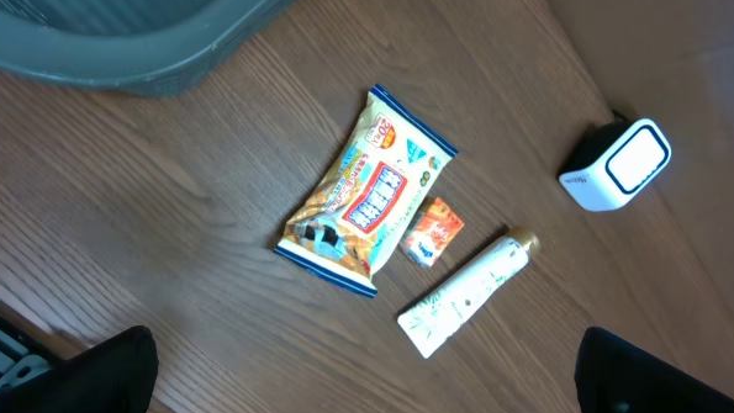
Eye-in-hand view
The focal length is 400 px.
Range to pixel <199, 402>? 16.6 inches
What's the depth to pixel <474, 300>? 20.4 inches
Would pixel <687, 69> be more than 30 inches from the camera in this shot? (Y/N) N
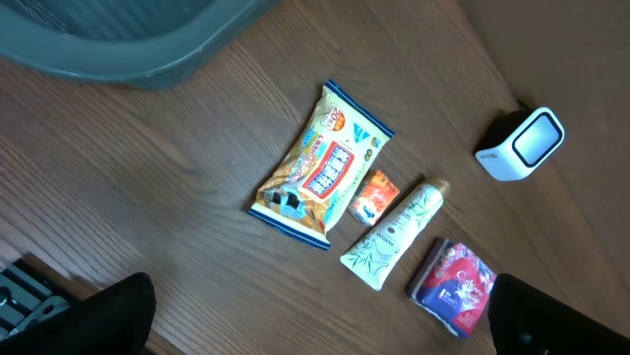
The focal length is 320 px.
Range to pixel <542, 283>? 27.4 inches
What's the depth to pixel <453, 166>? 23.2 inches
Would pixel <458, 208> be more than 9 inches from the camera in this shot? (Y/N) Y
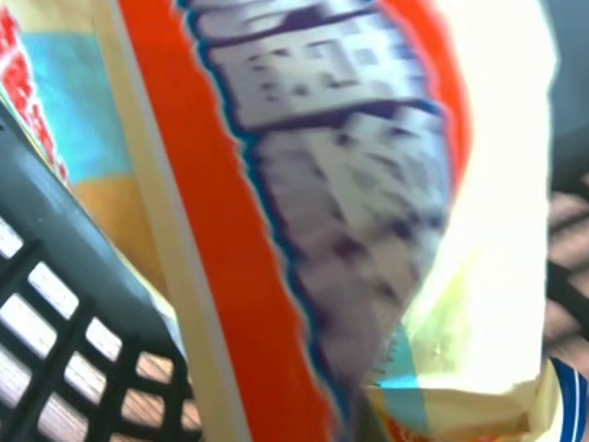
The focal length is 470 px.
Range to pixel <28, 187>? 7.9 inches
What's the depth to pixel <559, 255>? 7.3 inches
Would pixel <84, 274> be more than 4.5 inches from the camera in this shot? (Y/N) Y
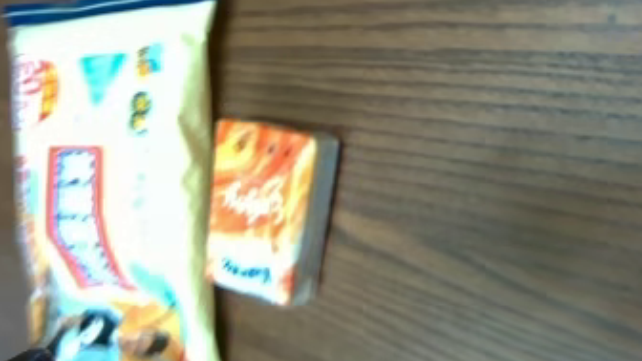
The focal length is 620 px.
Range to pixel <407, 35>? 10.2 inches
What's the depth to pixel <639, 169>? 8.6 inches
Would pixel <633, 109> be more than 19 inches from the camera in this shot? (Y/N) N
